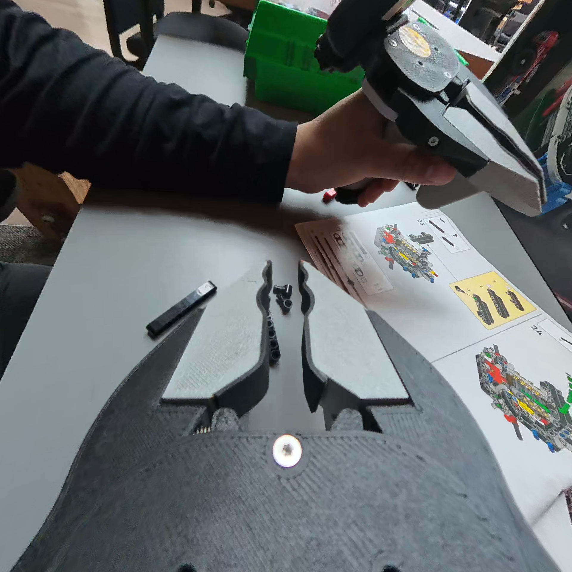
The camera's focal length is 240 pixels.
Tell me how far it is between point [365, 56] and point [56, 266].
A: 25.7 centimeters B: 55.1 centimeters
A

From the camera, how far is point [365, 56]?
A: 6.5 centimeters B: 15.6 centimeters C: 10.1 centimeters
B

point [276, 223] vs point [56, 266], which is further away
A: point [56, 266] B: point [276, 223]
B

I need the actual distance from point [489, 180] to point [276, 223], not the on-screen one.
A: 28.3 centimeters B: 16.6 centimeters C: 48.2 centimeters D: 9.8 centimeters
B

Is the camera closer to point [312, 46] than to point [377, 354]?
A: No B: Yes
A

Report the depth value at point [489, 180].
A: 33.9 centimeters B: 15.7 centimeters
B

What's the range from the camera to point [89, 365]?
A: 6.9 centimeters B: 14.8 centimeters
B

